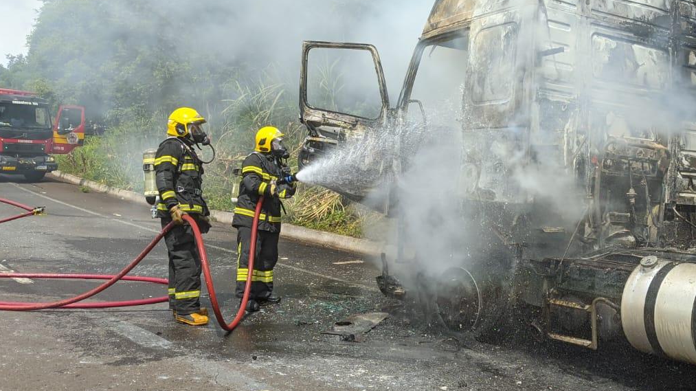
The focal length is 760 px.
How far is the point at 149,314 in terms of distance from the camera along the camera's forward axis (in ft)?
21.2

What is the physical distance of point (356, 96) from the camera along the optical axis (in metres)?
14.2

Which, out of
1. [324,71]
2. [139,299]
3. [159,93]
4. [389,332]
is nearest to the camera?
[389,332]

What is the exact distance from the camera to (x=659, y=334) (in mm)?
3982

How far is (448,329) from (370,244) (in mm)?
4704

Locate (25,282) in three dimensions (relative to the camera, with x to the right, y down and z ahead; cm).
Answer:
(-309, 83, 768)

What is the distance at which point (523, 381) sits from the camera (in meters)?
4.63

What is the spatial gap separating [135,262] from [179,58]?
530 inches

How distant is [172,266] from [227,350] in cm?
125

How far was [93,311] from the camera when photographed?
650 cm

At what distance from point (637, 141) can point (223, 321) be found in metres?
3.23

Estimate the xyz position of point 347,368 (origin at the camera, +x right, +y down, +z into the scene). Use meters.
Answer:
(0.00, 1.11, 4.91)

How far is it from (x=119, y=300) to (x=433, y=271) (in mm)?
2955

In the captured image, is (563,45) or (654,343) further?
(563,45)

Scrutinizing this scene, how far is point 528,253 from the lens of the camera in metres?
5.06

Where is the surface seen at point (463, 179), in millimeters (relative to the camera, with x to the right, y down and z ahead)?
(826, -118, 5376)

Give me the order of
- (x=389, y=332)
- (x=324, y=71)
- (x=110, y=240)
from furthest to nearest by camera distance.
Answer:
(x=324, y=71), (x=110, y=240), (x=389, y=332)

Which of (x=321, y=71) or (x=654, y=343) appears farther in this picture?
(x=321, y=71)

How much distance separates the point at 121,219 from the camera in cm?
1340

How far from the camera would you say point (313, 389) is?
4.51 meters

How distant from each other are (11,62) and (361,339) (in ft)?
181

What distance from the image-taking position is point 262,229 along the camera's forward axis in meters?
6.87

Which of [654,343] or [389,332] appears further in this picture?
[389,332]
